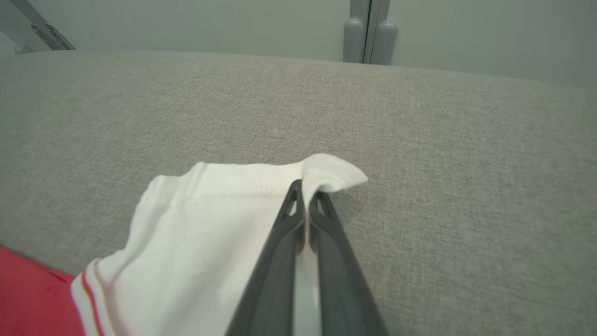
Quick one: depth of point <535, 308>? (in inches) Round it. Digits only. 4
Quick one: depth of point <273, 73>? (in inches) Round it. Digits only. 9
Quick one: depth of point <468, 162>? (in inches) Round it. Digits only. 6
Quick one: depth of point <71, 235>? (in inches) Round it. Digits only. 6
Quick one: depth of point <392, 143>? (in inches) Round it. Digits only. 6
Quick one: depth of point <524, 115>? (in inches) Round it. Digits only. 7
